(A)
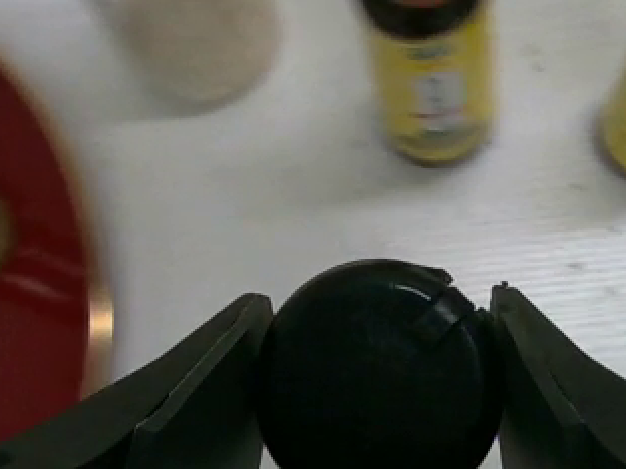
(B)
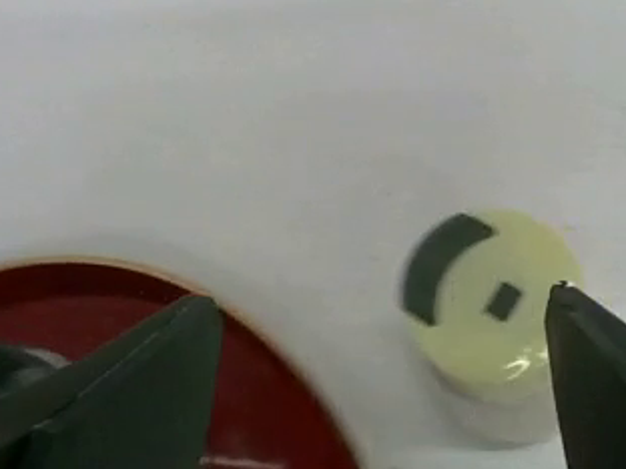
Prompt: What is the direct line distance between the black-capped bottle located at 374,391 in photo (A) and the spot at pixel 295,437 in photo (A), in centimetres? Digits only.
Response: 1.5

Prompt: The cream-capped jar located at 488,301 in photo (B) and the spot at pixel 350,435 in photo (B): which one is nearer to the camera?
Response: cream-capped jar located at 488,301 in photo (B)

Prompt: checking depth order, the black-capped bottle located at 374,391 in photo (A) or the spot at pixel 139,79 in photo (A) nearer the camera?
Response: black-capped bottle located at 374,391 in photo (A)

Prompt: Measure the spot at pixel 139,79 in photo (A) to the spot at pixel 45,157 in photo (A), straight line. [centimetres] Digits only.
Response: 4.8

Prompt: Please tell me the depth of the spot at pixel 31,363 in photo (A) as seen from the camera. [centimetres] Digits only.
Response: 30.6

